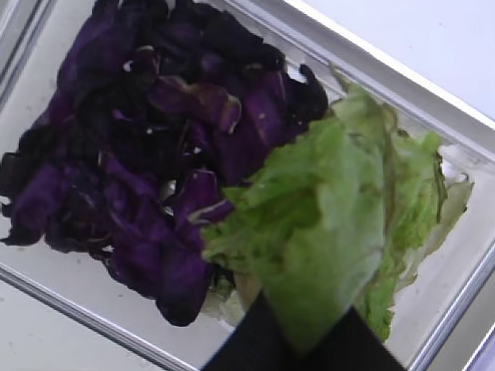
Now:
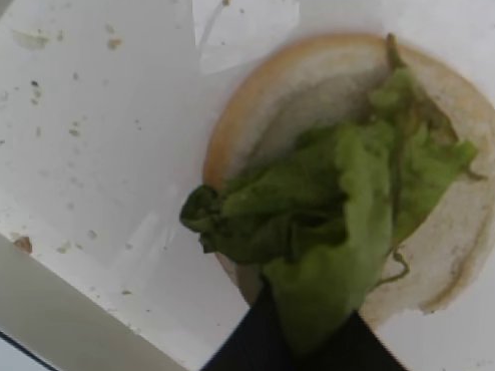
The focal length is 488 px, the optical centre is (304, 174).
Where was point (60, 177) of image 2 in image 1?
out of view
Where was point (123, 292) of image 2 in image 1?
out of view
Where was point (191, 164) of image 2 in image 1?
out of view
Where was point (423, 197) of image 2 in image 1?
moved
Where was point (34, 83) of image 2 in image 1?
out of view
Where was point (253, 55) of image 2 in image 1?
out of view
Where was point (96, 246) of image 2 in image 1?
out of view
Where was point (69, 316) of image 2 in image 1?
out of view
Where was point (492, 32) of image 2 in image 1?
[96, 362]
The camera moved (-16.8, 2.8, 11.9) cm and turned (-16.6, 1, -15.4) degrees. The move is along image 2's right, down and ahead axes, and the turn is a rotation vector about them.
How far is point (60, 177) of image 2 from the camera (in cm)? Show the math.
Match in image 1: out of view, so can't triangulate
Depth ≈ 15.9 cm
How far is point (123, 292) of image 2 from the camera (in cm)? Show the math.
Match in image 1: out of view, so can't triangulate
Depth ≈ 17.8 cm
